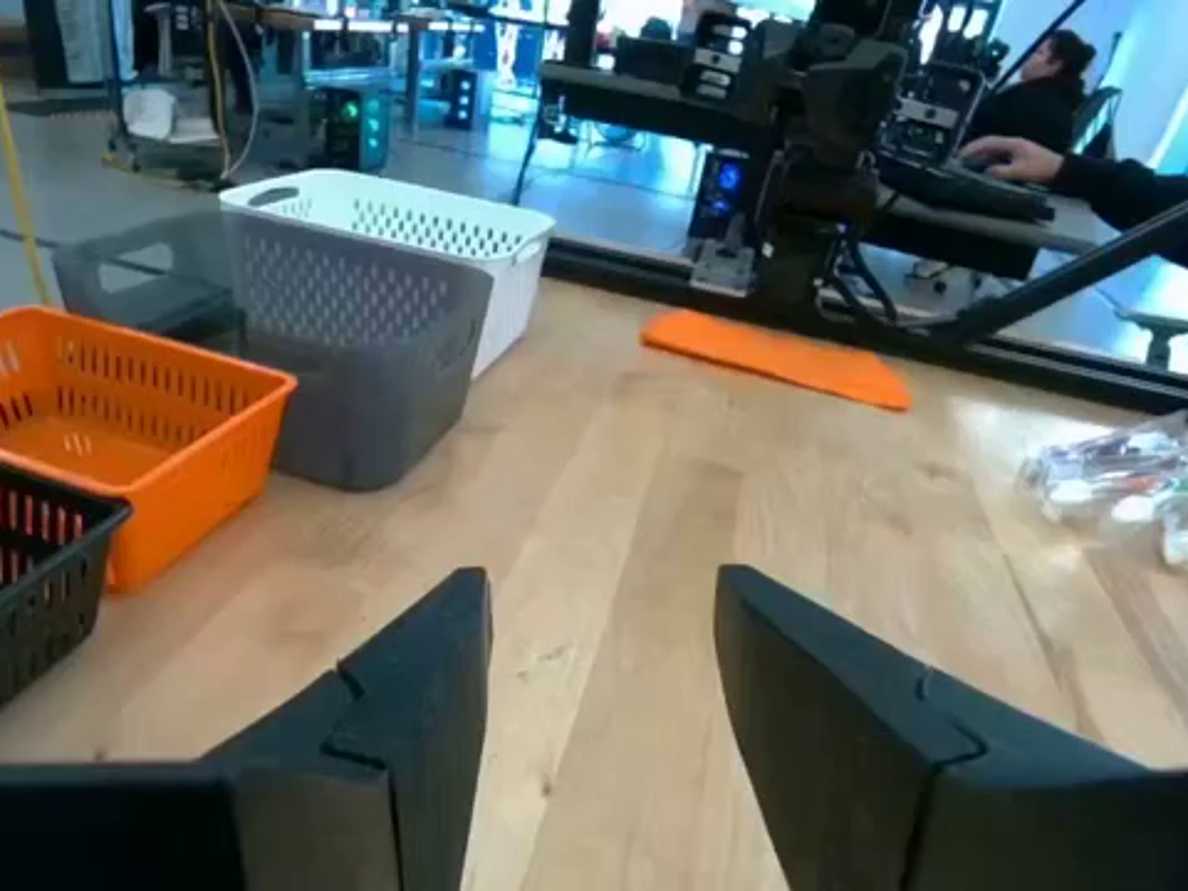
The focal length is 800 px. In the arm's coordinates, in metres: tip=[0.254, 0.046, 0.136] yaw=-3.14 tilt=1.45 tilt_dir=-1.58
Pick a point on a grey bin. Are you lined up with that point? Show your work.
Grey bin: at (355, 313)
Where the gripper would land if lowered straight down: below the picture
Offset right in the picture ≈ -0.103 m
Offset up in the picture ≈ 0.388 m
Picture right, in the arm's axes = (cos(yaw), sin(yaw)) = (cos(-3.14), sin(-3.14)) = (-1.000, -0.002)
Picture up, in the arm's axes = (-sin(yaw), cos(yaw)) = (0.002, -1.000)
Move = offset right × picture right + offset up × picture up = -0.103 × (-1.000, -0.002) + 0.388 × (0.002, -1.000) = (0.104, -0.388) m
Target = tip + move = (0.254, 0.046) + (0.104, -0.388) = (0.358, -0.342) m
Length of the move = √(0.104² + (-0.388)²) = 0.402 m
Lined up (within 0.02 m)? 0.402 ≥ 0.02, so no
